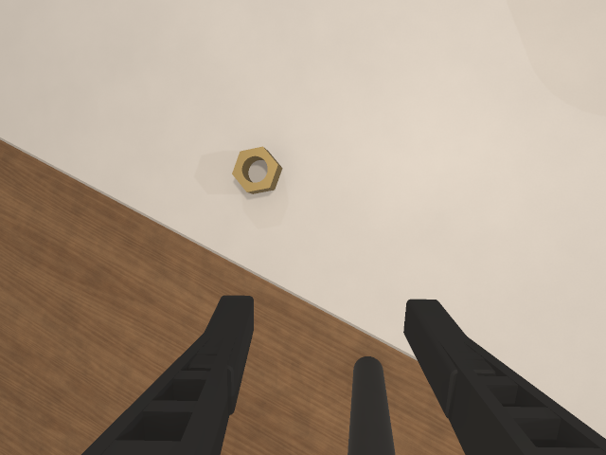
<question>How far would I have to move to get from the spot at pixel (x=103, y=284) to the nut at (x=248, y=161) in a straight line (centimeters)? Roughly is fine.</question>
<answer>Roughly 127 centimeters in a straight line.</answer>
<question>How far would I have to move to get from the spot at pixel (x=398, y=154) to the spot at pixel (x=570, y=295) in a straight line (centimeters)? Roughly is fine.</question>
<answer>Roughly 13 centimeters in a straight line.</answer>
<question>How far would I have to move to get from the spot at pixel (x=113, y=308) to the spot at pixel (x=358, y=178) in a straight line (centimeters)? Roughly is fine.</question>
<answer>Roughly 130 centimeters in a straight line.</answer>
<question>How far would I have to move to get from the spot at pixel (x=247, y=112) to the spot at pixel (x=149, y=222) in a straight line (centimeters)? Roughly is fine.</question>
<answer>Roughly 114 centimeters in a straight line.</answer>
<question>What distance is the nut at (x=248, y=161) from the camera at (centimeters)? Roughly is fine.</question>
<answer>Its depth is about 24 centimeters.</answer>
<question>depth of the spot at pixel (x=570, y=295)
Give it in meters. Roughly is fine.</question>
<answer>About 0.22 meters.</answer>
